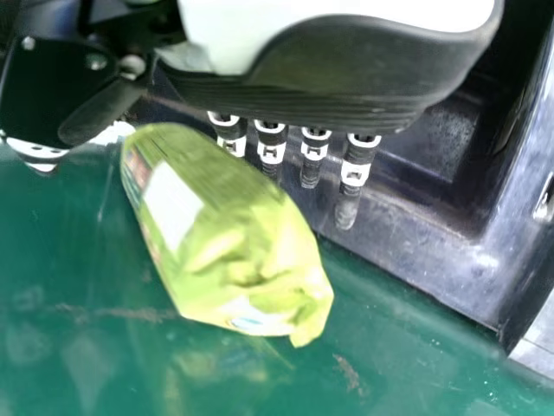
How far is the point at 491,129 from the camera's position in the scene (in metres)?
0.386

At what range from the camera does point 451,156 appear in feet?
1.401

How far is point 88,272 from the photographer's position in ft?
0.335

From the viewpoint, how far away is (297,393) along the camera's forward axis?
3.55 inches

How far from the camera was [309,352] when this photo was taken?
110 millimetres

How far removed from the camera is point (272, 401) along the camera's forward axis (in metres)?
0.084

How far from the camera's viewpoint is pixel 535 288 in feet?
0.413

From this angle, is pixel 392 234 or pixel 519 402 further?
pixel 392 234

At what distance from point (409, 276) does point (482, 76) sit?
1.184ft

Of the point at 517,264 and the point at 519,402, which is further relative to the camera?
the point at 517,264

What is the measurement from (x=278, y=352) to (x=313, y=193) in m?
0.115

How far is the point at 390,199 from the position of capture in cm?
18.2

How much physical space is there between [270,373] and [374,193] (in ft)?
0.401

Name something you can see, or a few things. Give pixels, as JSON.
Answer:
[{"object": "packet", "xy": [221, 229]}]

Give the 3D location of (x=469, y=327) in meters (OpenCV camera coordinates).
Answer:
(0.105, 0.081, 0.154)

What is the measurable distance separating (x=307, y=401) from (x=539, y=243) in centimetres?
14.2

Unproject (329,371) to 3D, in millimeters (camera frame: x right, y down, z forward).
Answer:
(15, 67, 103)

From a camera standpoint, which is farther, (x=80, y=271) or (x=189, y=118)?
(x=189, y=118)
